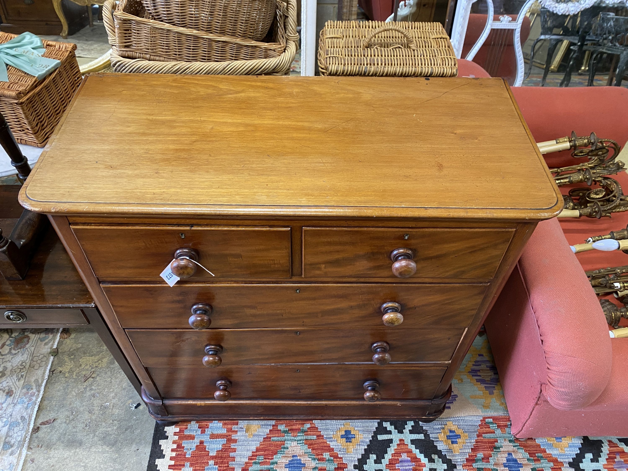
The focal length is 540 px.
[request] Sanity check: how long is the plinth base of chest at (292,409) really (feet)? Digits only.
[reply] 3
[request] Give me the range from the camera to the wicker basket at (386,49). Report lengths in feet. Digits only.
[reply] 5
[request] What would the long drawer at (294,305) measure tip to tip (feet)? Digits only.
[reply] 3
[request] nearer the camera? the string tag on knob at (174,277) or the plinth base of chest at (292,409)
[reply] string tag on knob
